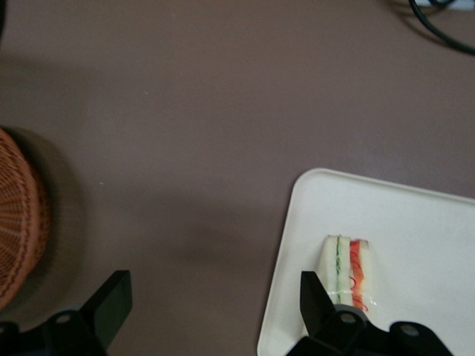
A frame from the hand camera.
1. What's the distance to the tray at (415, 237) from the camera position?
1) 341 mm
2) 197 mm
1) 341 mm
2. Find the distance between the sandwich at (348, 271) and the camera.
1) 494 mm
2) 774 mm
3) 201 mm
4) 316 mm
4) 316 mm
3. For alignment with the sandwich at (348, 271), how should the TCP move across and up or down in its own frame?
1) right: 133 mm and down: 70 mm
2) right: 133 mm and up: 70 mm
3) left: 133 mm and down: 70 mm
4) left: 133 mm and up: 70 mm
1) right: 133 mm and down: 70 mm
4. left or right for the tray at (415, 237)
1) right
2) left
1) right
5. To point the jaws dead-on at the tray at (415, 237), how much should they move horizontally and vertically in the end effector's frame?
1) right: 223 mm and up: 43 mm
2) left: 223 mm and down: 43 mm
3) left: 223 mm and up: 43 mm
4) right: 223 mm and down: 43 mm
4) right: 223 mm and down: 43 mm
